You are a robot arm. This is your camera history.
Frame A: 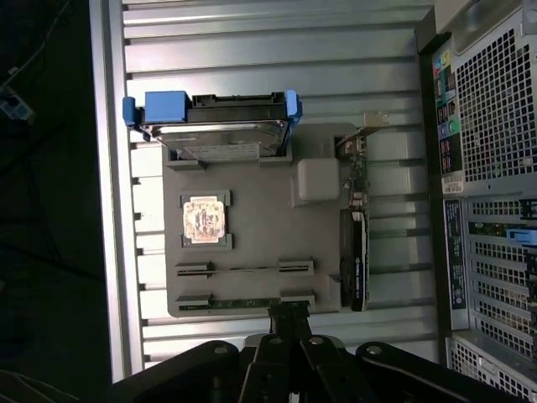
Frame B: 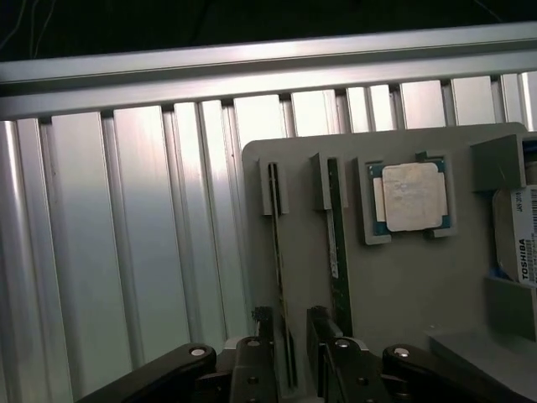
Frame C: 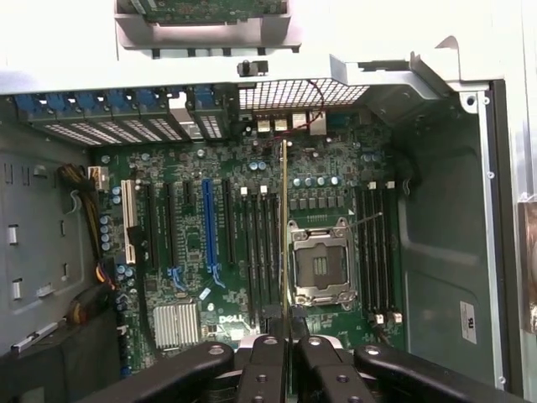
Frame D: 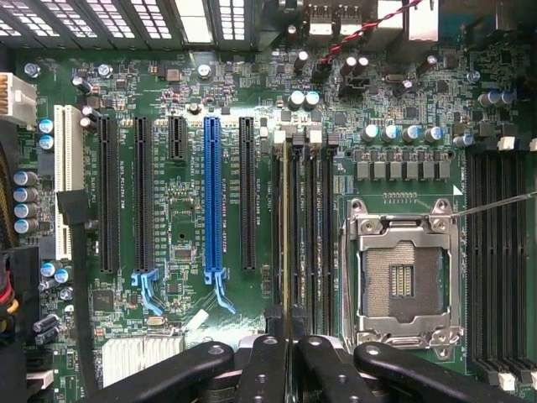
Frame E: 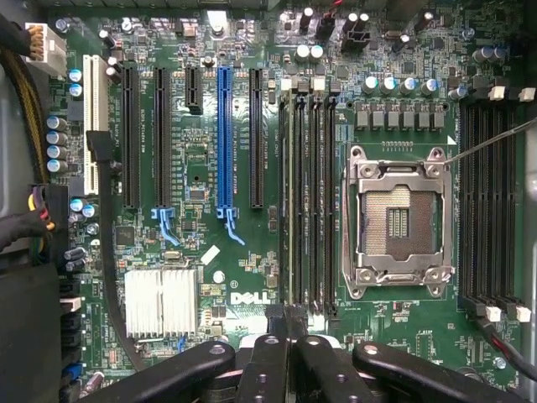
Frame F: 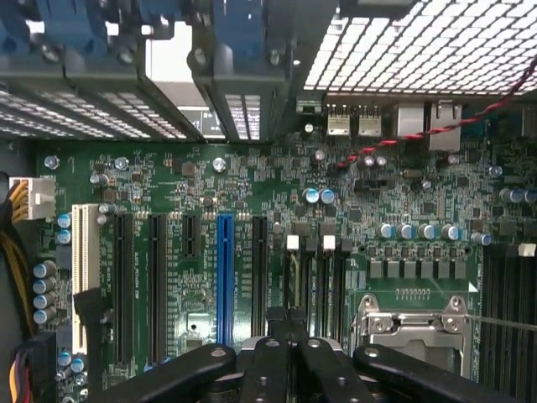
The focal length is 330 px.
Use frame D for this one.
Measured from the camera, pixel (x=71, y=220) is 7in away.
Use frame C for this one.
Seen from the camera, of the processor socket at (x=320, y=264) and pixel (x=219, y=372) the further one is the processor socket at (x=320, y=264).
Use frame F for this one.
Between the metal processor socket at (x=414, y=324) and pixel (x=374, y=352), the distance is 5in.
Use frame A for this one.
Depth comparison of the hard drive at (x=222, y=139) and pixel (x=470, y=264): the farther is pixel (x=470, y=264).
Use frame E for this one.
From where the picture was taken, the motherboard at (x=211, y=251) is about 9in away.
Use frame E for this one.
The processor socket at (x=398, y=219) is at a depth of 9in.
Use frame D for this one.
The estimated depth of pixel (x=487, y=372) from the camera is 8in.
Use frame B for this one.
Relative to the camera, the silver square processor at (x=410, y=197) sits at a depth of 8in.
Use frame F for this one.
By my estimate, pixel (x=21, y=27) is 3in from the camera.
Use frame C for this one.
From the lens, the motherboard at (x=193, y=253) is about 14in away.
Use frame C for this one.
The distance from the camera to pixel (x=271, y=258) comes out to 14in.
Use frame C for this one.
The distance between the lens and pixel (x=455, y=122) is 10in.
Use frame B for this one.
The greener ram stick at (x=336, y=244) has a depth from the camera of 8in.
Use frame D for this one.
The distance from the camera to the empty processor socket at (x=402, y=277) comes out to 8in.
